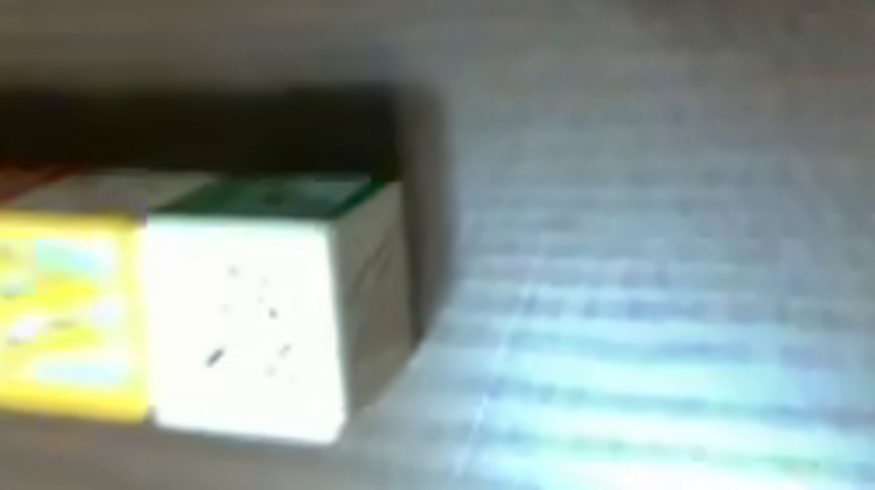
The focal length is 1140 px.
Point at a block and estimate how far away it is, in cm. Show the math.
Position in the image: (267, 250)
Endpoints: (148, 317), (407, 305)
Apparent size = sqrt((407 - 148)^2 + (317 - 305)^2) = 259 px
Actual size ≈ 3.8 cm
Distance from the camera = focal length * actual size / apparent size = 1140 * 3.8 / 259 = 16.7 cm
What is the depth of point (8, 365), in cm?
17.0
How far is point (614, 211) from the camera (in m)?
0.167
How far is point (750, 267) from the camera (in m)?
0.163
